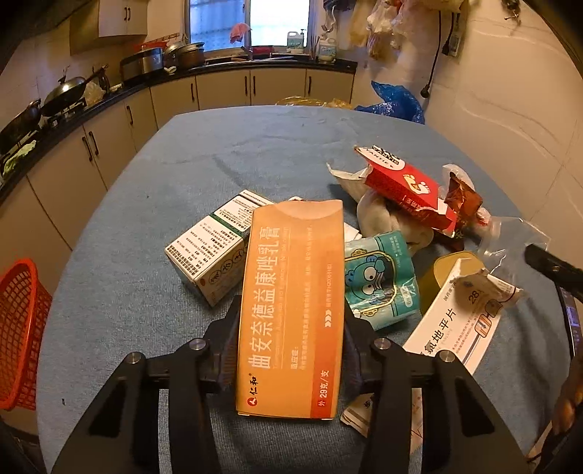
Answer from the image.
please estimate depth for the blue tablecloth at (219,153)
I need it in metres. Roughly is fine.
0.28
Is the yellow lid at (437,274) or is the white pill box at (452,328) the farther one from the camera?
yellow lid
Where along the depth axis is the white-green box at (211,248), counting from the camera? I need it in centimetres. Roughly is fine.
12
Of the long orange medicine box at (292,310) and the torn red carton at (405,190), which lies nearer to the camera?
long orange medicine box
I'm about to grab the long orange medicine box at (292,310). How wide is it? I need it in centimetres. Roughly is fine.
5
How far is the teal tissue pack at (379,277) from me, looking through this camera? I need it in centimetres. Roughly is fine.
12
